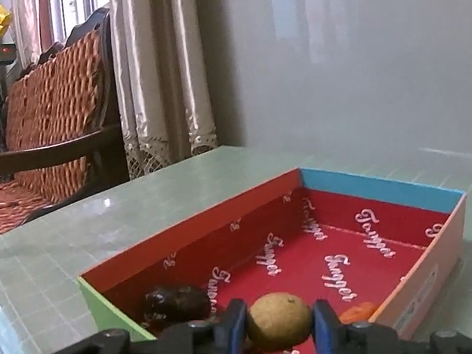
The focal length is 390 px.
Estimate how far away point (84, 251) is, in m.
0.38
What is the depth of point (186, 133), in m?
0.82
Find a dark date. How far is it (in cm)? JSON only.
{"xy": [176, 303], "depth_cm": 23.4}
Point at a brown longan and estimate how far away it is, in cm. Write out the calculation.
Location: (280, 322)
Opposite edges: (277, 292), (281, 351)
Size in the image = sqrt((281 - 277)^2 + (351 - 292)^2) = 59 px
True size ≈ 2.0 cm
Distance = focal length * true size / size in the image = 390 * 2.0 / 59 = 13.2 cm
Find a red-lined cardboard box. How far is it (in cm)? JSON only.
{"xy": [340, 273], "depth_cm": 30.2}
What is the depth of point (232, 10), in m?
0.70
